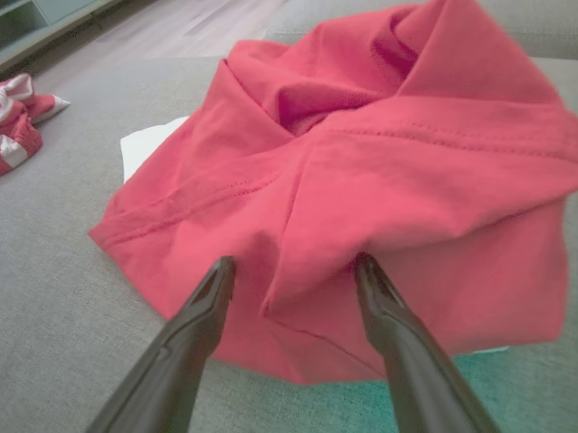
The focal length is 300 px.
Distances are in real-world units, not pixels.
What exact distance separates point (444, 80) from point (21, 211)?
33.0cm

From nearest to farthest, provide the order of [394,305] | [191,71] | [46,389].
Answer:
[394,305], [46,389], [191,71]

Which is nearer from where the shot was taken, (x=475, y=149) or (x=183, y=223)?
(x=475, y=149)

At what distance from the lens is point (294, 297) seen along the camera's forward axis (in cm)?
9.2

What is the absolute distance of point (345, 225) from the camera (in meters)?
0.088

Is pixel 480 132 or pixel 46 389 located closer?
pixel 480 132

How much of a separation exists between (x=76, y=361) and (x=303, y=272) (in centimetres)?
16.3

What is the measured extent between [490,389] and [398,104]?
4.66 inches

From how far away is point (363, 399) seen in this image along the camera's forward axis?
12.1 cm

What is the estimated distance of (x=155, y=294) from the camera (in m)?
0.164

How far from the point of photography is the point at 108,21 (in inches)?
87.78

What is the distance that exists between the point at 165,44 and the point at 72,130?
1614 millimetres

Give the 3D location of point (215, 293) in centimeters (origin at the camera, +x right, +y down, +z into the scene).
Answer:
(-2.2, 2.3, 8.7)

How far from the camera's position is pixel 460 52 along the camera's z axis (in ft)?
0.322

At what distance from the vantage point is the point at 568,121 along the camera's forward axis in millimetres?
88

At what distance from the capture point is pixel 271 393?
130 millimetres

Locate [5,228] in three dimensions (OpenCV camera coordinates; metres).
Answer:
(-0.246, 0.010, 0.250)

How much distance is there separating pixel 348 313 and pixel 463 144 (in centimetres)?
6.6

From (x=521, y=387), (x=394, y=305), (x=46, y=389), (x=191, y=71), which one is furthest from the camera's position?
(x=191, y=71)

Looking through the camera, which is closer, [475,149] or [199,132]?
[475,149]

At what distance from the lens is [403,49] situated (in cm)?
12.3

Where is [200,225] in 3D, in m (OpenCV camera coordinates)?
(-0.045, 0.005, 0.152)

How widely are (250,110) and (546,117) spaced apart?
10.9cm
